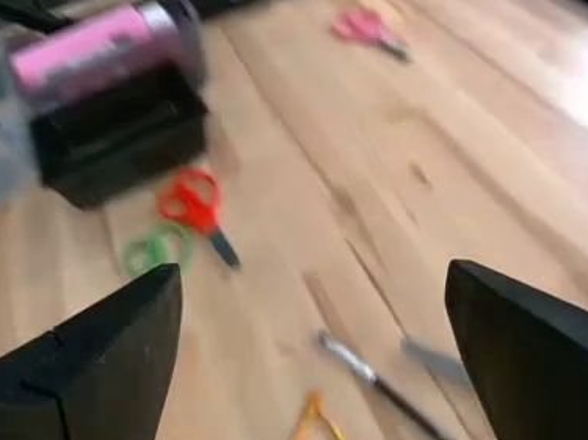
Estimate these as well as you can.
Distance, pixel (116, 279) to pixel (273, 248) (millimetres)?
130 millimetres
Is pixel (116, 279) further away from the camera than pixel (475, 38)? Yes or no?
No
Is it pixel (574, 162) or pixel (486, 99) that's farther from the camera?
Pixel (486, 99)
